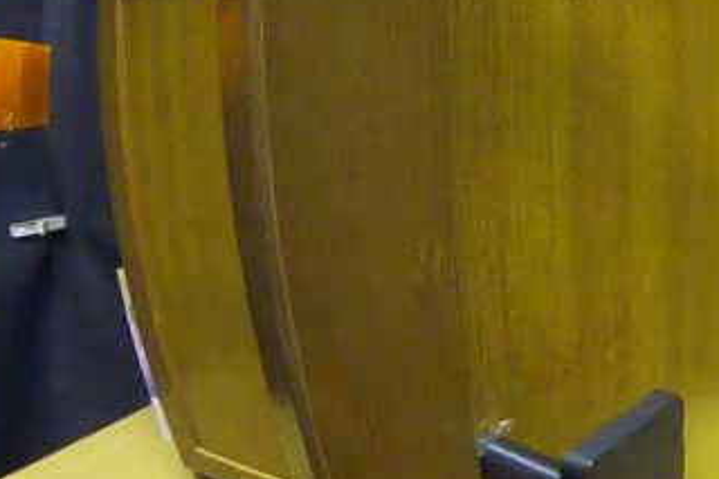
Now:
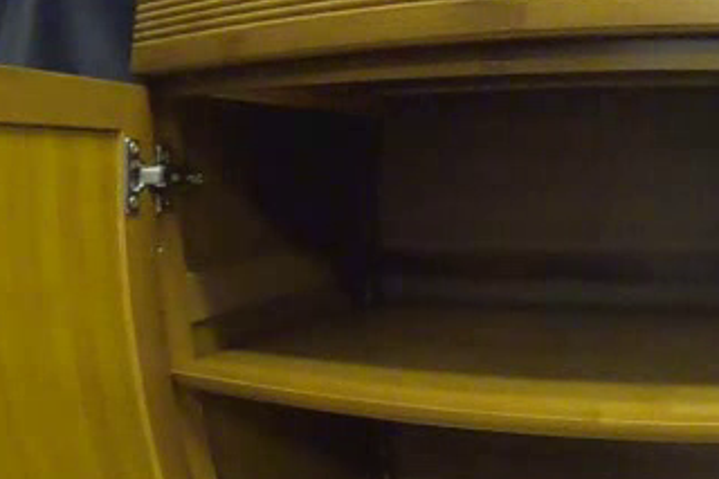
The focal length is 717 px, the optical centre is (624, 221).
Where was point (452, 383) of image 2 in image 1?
hidden
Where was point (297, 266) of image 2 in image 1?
hidden
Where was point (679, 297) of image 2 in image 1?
hidden
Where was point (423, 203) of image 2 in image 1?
hidden
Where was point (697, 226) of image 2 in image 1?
hidden
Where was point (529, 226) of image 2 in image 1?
hidden
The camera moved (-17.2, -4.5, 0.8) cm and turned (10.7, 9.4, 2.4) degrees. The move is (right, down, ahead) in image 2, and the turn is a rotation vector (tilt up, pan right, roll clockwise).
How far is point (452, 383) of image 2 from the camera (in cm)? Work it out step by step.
Same point in image 1: hidden, so can't triangulate
Depth by eye ≈ 44.1 cm
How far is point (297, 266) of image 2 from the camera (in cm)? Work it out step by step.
Same point in image 1: hidden, so can't triangulate
Depth by eye ≈ 58.8 cm
